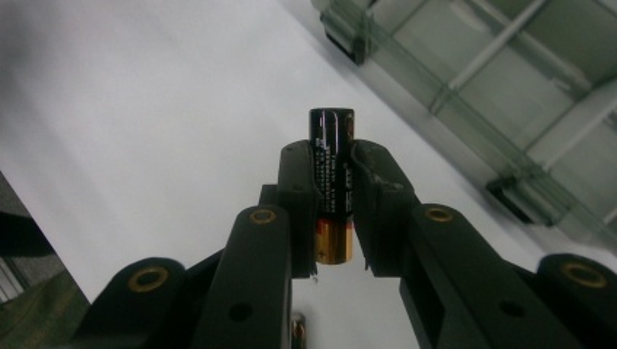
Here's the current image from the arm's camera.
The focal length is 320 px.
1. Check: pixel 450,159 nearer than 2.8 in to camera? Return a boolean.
False
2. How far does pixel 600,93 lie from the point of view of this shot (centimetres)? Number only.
14.4
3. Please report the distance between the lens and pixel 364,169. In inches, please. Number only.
3.4
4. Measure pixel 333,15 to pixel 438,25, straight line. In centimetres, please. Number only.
6.5
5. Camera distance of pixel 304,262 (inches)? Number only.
3.0
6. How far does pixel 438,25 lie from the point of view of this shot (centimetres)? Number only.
17.5
